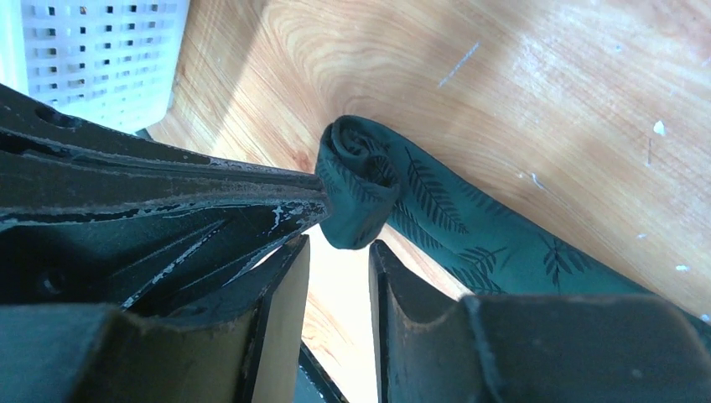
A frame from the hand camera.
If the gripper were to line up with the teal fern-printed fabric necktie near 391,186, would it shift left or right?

right

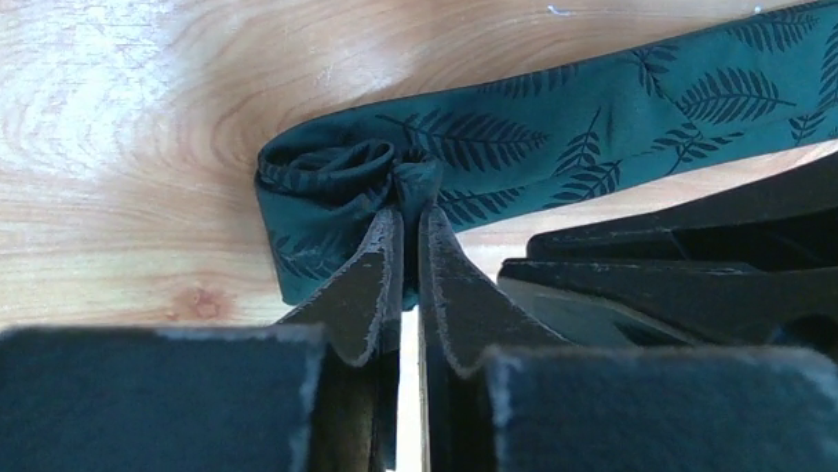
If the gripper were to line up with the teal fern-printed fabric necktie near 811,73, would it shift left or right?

right

